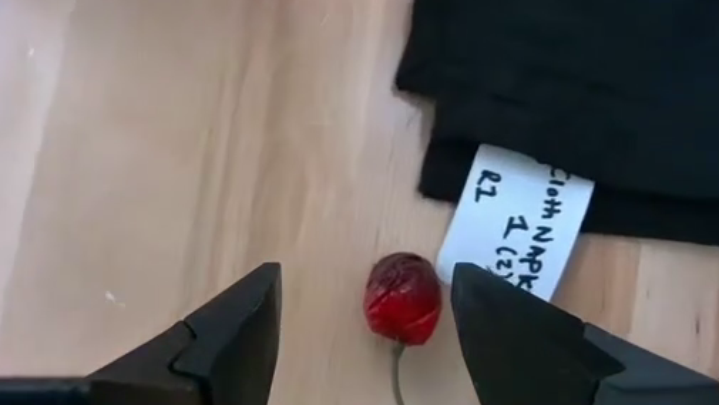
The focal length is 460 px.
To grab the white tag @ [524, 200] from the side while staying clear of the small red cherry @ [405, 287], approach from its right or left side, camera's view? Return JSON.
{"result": "right"}
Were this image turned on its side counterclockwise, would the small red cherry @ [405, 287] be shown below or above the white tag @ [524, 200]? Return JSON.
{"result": "below"}
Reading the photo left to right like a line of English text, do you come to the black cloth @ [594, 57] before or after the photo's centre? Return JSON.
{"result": "after"}
